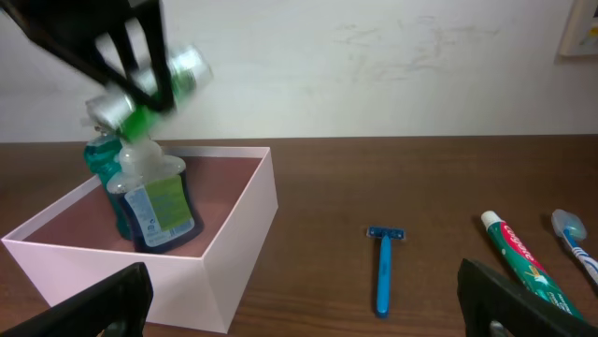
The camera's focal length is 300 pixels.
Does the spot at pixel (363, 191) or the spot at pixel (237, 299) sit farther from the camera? The spot at pixel (363, 191) is farther.
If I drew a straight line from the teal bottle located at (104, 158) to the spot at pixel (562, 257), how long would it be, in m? I'd say 0.494 metres.
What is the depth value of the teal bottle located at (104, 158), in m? Somewhere near 0.329 metres.
